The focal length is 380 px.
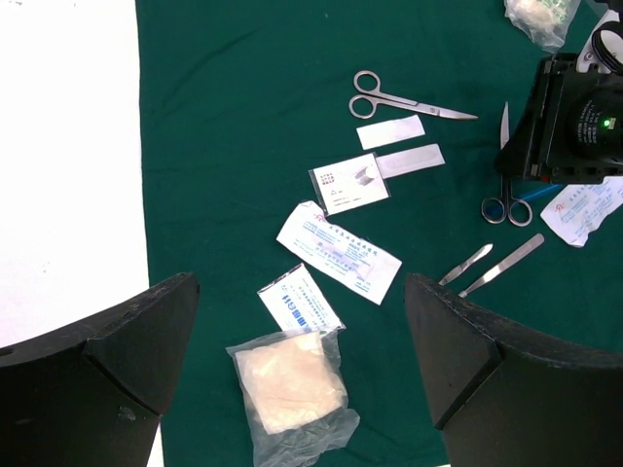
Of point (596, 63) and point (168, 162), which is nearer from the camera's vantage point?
point (596, 63)

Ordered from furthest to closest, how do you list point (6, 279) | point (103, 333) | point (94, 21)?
point (94, 21) → point (6, 279) → point (103, 333)

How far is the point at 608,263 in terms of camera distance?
371 millimetres

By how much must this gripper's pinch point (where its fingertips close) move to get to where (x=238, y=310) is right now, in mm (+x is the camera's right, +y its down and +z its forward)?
(-59, 45, 174)

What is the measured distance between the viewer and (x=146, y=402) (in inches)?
4.18

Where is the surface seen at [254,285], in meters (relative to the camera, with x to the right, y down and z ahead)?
(-0.052, 0.040, 0.329)

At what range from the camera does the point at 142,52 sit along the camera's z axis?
14.36 inches

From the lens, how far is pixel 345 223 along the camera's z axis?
1.152ft

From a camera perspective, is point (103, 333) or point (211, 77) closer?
point (103, 333)

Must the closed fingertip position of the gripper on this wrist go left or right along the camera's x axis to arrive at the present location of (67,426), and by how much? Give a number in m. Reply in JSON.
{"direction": "left", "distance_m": 0.042}

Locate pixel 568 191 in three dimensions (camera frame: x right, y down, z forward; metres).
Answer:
(0.257, -0.048, 0.381)

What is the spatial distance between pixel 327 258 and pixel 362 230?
44 millimetres

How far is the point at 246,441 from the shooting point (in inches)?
12.00

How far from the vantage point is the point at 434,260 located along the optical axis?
1.177ft

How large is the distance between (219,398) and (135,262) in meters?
0.136

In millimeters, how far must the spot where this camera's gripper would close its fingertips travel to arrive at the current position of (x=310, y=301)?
183

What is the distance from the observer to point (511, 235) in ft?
1.218

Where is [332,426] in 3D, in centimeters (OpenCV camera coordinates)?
(1.4, 15.0, 30.2)

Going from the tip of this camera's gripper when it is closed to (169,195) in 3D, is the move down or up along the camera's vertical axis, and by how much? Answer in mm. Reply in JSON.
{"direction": "up", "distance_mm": 55}

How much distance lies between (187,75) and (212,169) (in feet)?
0.324

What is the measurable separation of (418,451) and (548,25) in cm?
44.6

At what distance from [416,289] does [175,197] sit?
0.264 m

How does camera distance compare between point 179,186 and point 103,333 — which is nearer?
point 103,333

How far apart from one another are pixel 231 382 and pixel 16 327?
0.605 ft

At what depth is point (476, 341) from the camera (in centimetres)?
8.5

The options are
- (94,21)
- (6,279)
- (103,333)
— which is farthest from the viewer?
(94,21)

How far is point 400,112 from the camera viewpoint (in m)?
0.389
